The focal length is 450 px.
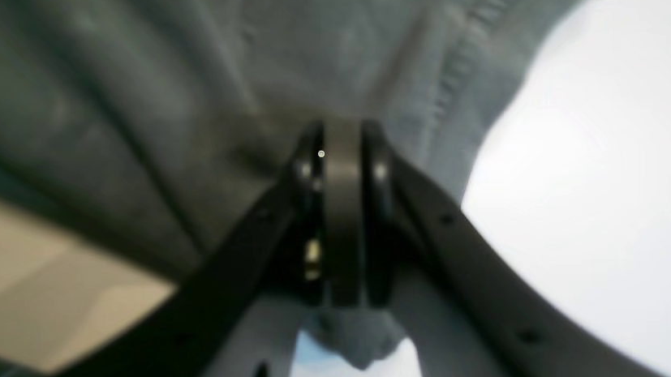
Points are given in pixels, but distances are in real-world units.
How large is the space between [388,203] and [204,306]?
0.042m

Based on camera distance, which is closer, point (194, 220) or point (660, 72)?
point (194, 220)

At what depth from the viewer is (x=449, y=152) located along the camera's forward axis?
5.82 inches

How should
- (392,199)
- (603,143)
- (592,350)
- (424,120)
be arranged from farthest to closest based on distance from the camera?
(603,143)
(424,120)
(392,199)
(592,350)

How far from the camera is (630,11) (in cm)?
20.0

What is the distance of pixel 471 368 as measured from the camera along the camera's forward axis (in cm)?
6.3

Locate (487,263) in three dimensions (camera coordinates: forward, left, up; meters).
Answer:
(0.070, -0.024, -0.012)

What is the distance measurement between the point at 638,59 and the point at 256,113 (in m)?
0.193

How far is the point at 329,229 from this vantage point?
0.093m

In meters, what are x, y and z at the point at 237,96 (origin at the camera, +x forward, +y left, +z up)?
(0.125, 0.027, 0.026)

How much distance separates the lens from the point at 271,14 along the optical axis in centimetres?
12.9

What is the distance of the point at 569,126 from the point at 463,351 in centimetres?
15.8

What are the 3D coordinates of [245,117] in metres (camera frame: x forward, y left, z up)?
(0.125, 0.025, 0.020)

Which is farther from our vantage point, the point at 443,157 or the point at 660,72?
the point at 660,72

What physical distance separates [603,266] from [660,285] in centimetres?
6.7

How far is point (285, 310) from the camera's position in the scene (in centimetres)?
8.4

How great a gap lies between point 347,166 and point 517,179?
109 mm

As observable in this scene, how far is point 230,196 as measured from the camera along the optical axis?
0.122 m

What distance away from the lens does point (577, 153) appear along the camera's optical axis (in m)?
0.195

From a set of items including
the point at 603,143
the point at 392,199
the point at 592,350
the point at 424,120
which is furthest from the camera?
the point at 603,143

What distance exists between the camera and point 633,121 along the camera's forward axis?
21.5 centimetres

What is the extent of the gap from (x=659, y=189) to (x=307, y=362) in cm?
22.0
